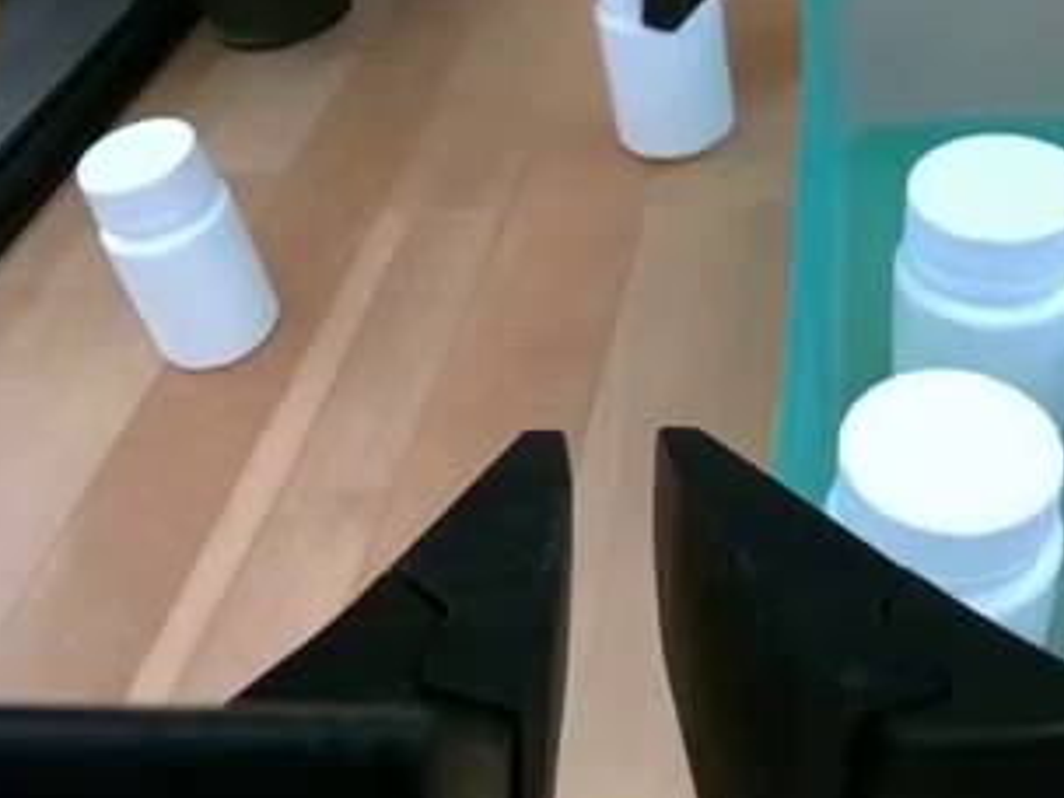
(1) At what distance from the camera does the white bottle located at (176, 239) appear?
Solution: Looks like 328 millimeters.
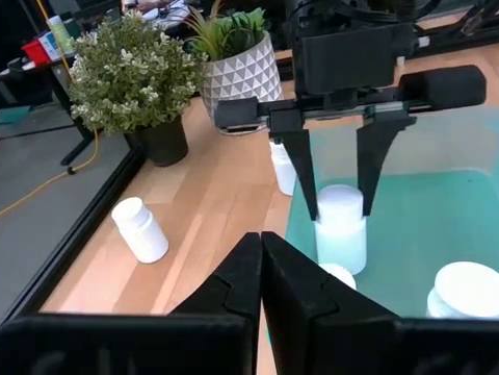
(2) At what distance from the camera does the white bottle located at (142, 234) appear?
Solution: Looks like 369 millimeters.
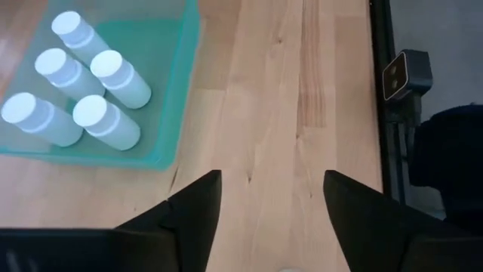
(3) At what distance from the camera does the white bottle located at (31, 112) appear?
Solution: Looks like 254 millimeters.
